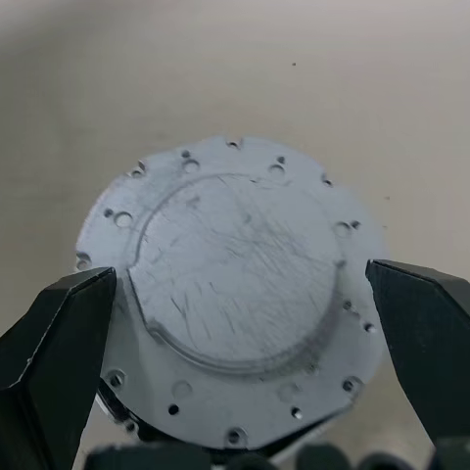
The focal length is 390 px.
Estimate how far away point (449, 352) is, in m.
0.070
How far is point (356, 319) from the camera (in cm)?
9.7
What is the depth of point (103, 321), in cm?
9.1
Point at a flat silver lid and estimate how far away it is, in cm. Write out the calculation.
Pixel: (231, 295)
Edges: (228, 451), (231, 139)
Apparent span = sqrt((231 - 228)^2 + (451 - 139)^2) = 312 px
Physical span ≈ 8.3 cm
Distance = focal length * physical span / apparent span = 390 * 8.3 / 312 = 10.4 cm
